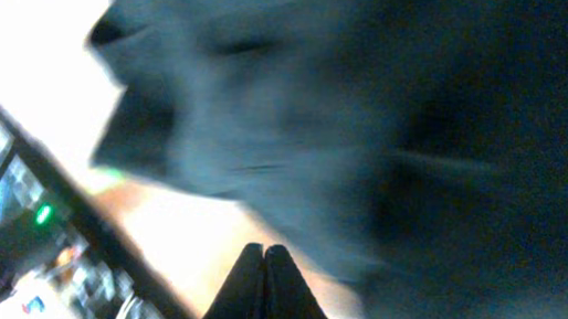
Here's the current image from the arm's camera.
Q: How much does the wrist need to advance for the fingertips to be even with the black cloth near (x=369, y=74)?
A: About 16 millimeters along the axis.
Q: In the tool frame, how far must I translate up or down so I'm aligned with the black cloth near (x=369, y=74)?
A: Go 46 millimeters up.
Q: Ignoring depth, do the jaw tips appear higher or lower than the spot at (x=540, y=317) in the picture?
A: In the picture, the jaw tips appear higher than the spot at (x=540, y=317).
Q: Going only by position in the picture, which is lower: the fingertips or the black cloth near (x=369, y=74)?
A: The fingertips are lower in the picture.
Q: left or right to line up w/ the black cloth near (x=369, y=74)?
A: Right!
